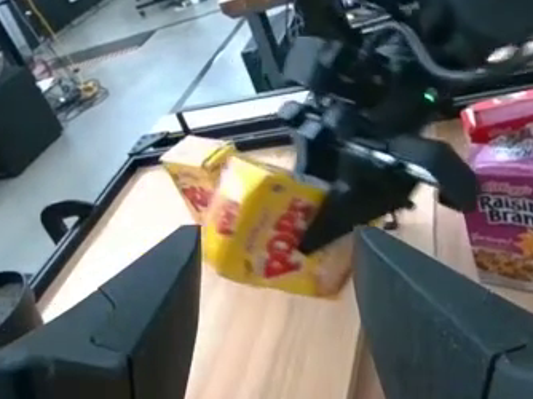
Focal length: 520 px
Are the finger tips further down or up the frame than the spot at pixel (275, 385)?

up

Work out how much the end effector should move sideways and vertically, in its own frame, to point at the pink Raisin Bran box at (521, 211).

right 20.7 cm, down 11.5 cm

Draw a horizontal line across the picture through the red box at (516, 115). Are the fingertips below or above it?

below

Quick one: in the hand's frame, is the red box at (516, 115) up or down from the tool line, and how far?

down 5.8 cm

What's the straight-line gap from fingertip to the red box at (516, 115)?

about 40.8 cm

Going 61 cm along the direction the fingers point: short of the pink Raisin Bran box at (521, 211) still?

no

